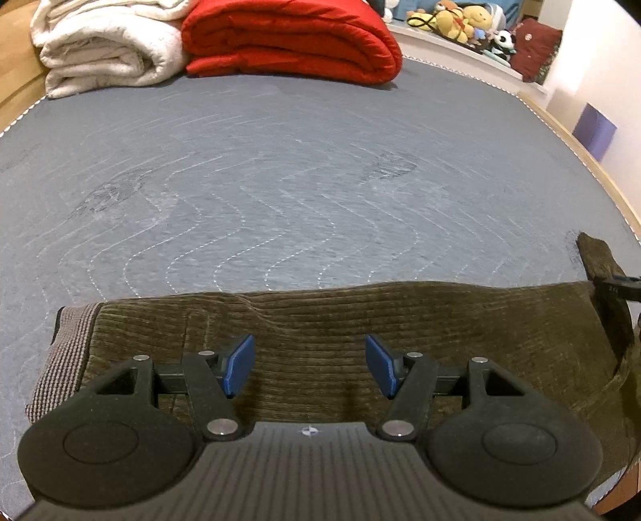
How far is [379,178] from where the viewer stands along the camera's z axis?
446 millimetres

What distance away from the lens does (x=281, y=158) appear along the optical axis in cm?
44.8

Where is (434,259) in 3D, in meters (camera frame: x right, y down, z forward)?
(0.156, -0.012, 0.359)

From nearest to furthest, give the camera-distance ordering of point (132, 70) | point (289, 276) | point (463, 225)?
point (289, 276) < point (463, 225) < point (132, 70)

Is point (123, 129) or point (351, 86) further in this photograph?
point (351, 86)

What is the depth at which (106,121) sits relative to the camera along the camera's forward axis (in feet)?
1.671

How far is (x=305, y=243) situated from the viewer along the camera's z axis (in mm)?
352

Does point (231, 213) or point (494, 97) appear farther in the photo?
point (494, 97)

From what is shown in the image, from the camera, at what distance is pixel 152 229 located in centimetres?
33.9

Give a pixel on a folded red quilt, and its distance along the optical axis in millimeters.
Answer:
(292,40), 610 millimeters

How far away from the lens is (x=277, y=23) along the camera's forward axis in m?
0.552

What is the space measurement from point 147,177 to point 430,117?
65.3 centimetres

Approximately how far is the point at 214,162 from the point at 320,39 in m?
0.492

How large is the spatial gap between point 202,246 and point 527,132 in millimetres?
1091

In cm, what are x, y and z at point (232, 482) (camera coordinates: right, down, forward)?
(-1.5, 4.0, 4.4)

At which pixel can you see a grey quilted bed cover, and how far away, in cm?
[280, 180], 41.5 cm

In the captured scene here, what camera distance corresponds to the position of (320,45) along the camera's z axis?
62.1cm

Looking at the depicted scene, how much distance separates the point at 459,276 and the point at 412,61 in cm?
120.7

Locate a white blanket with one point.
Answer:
[104,48]

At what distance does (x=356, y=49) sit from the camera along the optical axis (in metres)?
0.623
